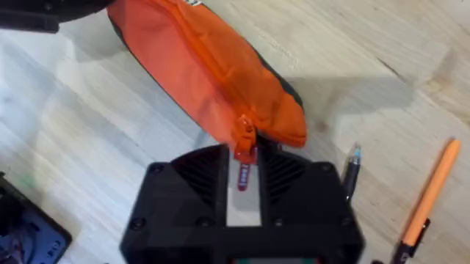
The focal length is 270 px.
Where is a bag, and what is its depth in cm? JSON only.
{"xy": [201, 61], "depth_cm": 20.6}
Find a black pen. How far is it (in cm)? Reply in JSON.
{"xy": [353, 168], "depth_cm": 26.8}
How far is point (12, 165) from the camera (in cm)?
33.5
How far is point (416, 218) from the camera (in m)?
0.266
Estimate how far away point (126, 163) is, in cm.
31.3
